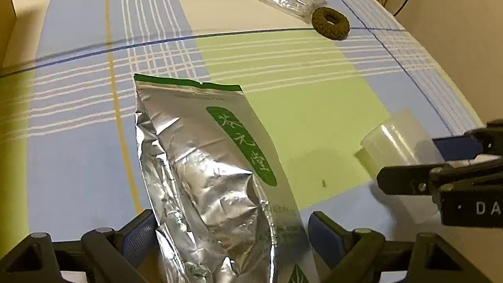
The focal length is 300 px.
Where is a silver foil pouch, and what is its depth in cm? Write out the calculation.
Pixel: (202, 178)
Edge pixels: (150, 198), (282, 167)
Span in pixels = √((282 - 150)² + (198 - 167)²) = 136 px
Physical span ≈ 6.8 cm
Distance = focal length × physical span / span in pixels = 300 × 6.8 / 136 = 15.0 cm
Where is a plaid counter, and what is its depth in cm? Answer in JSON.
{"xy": [323, 97], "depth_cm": 24.5}
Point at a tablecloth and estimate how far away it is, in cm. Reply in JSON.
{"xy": [82, 150], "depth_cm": 17.9}
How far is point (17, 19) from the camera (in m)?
0.237
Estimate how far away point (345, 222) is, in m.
0.184
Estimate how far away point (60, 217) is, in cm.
15.2
